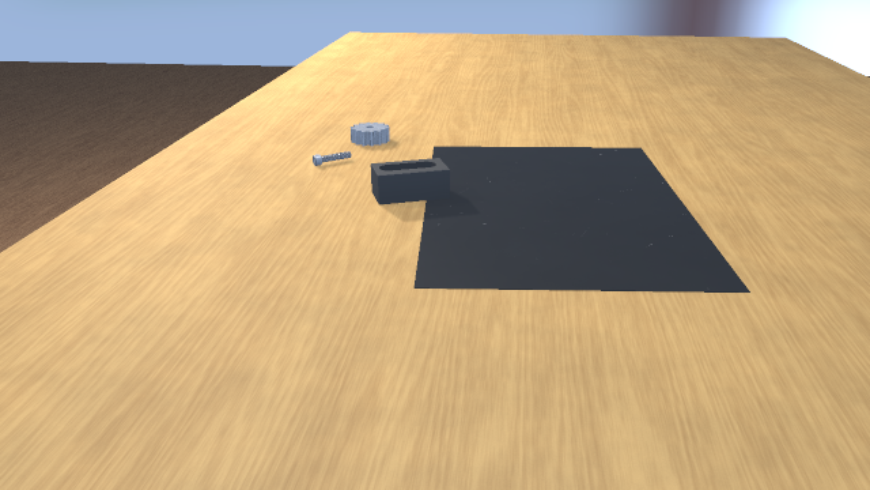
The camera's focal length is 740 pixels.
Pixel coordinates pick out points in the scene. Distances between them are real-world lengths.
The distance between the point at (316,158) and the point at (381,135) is 4.5 in.
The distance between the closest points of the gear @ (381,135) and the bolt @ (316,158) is 2.1 in.
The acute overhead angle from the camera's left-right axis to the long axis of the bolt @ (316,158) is 31°.
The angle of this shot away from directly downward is 66°.
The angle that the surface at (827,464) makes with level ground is 0°.
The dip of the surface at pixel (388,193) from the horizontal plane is 90°.
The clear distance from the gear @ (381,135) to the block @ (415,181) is 6.5 in.
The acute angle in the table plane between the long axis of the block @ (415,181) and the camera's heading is 76°.
